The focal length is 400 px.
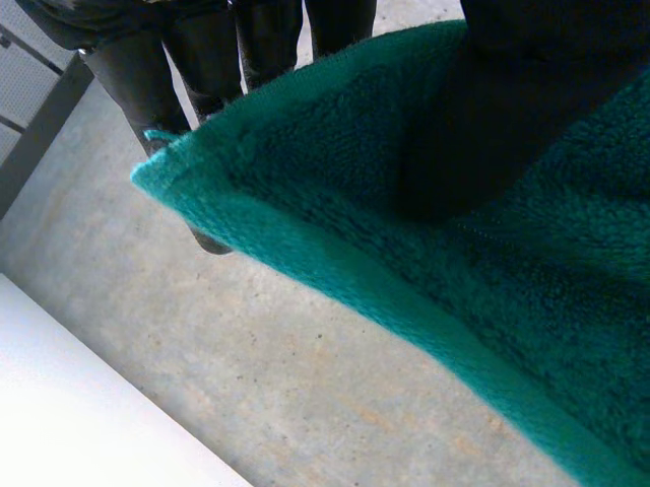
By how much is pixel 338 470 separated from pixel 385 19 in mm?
965

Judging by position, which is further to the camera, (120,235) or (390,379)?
(120,235)

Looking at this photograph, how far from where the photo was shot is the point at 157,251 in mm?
924

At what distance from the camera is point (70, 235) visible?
1020 millimetres

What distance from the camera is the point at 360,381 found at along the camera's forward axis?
0.719 m

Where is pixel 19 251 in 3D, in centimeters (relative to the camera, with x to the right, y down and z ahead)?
(-82.3, 1.1, 106.2)

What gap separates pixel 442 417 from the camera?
0.664m

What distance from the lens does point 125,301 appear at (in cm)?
91.2

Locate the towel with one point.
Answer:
(457, 255)

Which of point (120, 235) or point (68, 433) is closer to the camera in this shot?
point (68, 433)

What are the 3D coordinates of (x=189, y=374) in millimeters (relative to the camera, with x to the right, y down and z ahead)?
(-281, 264, 816)

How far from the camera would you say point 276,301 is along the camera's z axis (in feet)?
2.642

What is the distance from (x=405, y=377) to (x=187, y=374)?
443 mm

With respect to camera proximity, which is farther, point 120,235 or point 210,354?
point 120,235

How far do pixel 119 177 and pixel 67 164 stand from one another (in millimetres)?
202

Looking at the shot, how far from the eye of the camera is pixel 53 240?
1034mm

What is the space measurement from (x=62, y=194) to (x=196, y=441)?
29.90 inches

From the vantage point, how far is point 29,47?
1.031m
